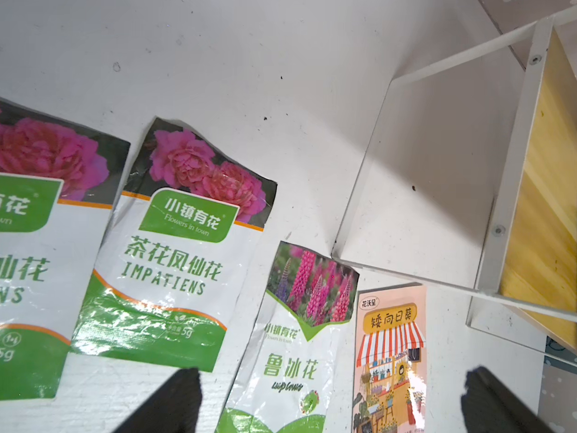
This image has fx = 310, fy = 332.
Q: The seed bag at [6, 178] sideways from the fingers: how far in millimeters?
A: 176 mm left
Q: Compute the up-down displacement of the seed bag at [6, 178] from the gripper's pointing axis in the tool frame. (in millimeters)
A: 24 mm up
Q: how far is the seed bag at [6, 178] in front of gripper along the direction its pointing
(in millimeters)
A: approx. 93 mm
